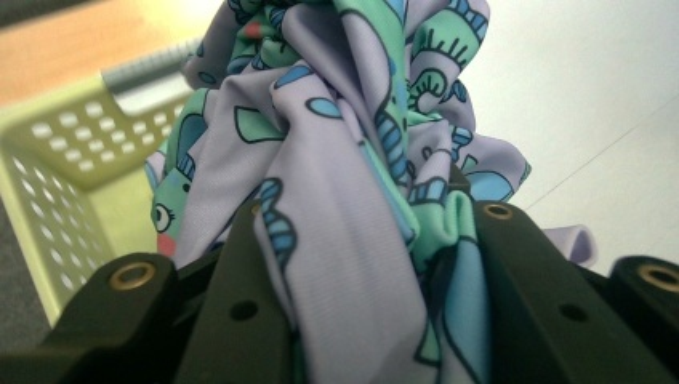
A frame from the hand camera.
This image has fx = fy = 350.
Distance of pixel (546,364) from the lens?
The camera is 1.9 in from pixel (546,364).
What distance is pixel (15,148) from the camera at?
Around 9.1 in.
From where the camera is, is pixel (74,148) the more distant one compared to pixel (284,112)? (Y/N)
Y.
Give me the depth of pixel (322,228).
I'd estimate 2.6 in.
